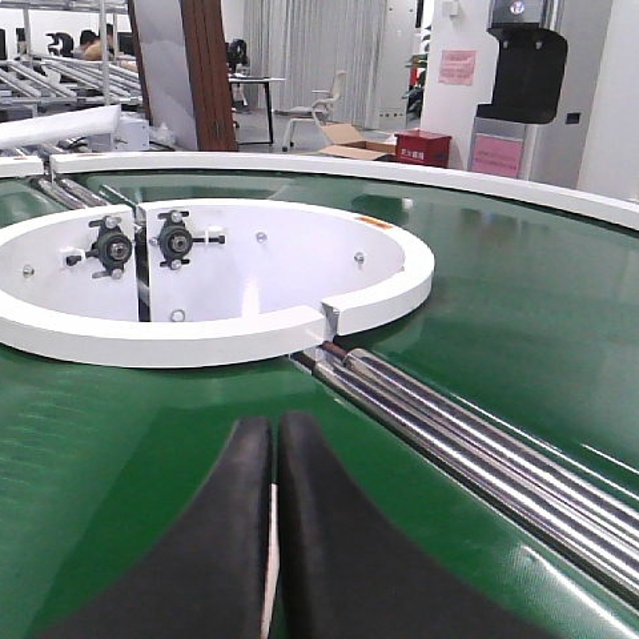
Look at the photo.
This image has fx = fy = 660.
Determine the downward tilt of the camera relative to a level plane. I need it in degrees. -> 23°
